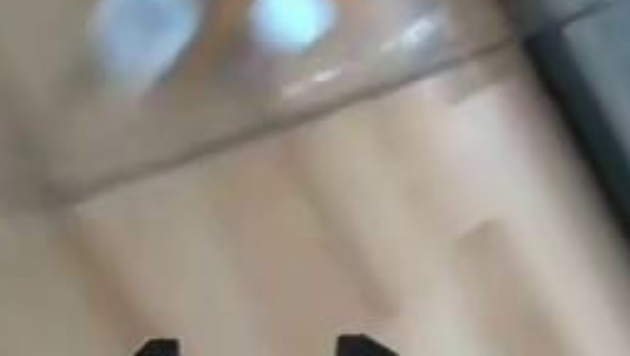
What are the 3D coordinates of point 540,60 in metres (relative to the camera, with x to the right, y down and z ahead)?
(0.107, -0.056, 0.413)

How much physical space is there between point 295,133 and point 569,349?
0.170 metres

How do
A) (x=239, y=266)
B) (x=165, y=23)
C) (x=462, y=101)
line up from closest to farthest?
(x=165, y=23)
(x=239, y=266)
(x=462, y=101)

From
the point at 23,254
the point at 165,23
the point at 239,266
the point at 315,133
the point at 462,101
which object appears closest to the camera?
the point at 165,23

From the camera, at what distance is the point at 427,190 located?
15.20 inches

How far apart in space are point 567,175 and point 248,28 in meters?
0.176

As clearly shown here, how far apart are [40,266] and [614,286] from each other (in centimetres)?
27.9

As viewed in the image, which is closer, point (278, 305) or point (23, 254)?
point (23, 254)

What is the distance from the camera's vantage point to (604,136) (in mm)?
415

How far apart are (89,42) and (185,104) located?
0.048m

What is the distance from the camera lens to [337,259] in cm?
36.0

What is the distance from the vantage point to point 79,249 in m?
0.314

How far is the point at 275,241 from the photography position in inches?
13.77

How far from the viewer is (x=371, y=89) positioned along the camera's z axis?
0.385m

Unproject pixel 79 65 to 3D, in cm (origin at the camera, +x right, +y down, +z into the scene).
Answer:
(-9.9, -4.7, 32.9)

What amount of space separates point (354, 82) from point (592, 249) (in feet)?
0.482

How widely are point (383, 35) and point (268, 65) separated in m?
0.062

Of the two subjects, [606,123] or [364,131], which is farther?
[606,123]

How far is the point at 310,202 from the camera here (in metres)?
0.360

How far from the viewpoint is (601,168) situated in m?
0.417

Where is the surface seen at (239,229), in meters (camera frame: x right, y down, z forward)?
(-0.034, 0.022, 0.344)

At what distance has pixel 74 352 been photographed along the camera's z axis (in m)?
0.305

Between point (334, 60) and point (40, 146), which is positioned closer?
point (40, 146)
